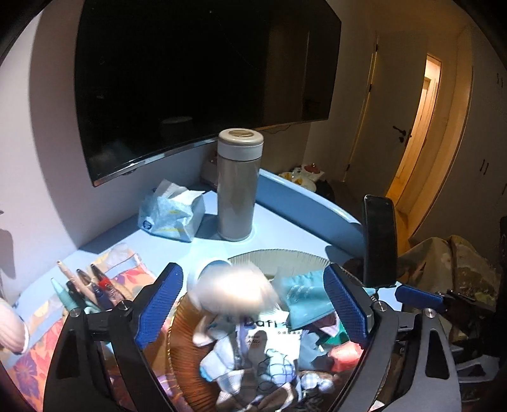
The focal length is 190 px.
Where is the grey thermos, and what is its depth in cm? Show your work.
Position in the image: (239, 183)
Edges: (217, 182), (256, 187)
Apparent size = sqrt((256 - 217)^2 + (187 - 182)^2) = 39 px
Real size: about 6.5 cm
Depth = focal length * real size / apparent size = 190 * 6.5 / 39 = 31.7 cm
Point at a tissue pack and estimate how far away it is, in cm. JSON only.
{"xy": [171, 212], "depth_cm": 34.3}
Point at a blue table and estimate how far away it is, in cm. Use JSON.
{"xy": [285, 202], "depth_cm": 43.7}
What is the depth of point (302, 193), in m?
0.400
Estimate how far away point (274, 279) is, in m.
0.295
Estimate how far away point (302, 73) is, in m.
0.469
